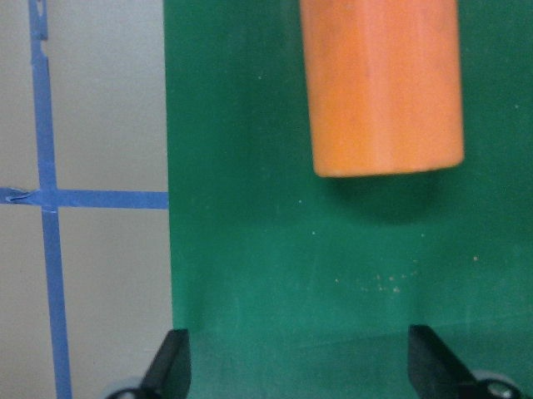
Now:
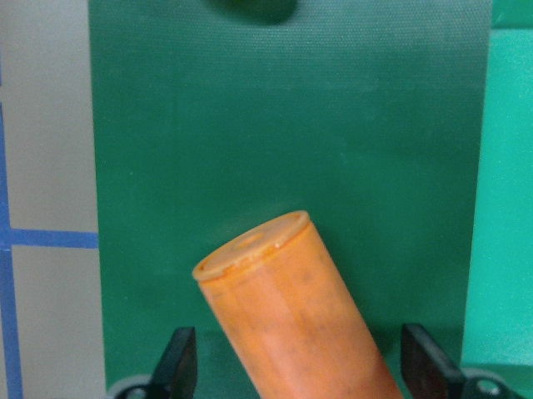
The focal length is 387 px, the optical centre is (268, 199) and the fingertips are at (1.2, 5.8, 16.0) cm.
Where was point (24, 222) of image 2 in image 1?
[71, 182]
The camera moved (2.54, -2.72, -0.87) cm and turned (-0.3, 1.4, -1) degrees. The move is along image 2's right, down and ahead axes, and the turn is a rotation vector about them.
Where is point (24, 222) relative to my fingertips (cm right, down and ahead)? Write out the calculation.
Match in image 1: (71, 182)
Lens distortion: small
Without the rotation = (71, 182) rotated by (0.3, -1.4, 1) degrees = (59, 176)
Disparity in y = 176 - 222 = -46 px
Pixels from centre = 176 - 199 = -23 px
Depth = (focal length * move down - pixels from centre * move ahead) / disparity = (387 * (-2.72) - (-23) * (-0.87)) / (-46) = (-1052.64 - 20.01) / (-46) = -1072.65 / (-46) = 23.3 cm
Right of the camera = (x - centre x) * depth / focal length = (24 - 268) * 23.3 / 387 = -14.7 cm
Down from the camera = (y - centre y) * depth / focal length = (222 - 199) * 23.3 / 387 = 1.4 cm
From the fingertips = (right, down, depth) - fingertips = (-14.7, 1.4, 23.3) - (1.2, 5.8, 16.0) = (-15.9, -4.4, 7.3) cm
Between the fingers? no
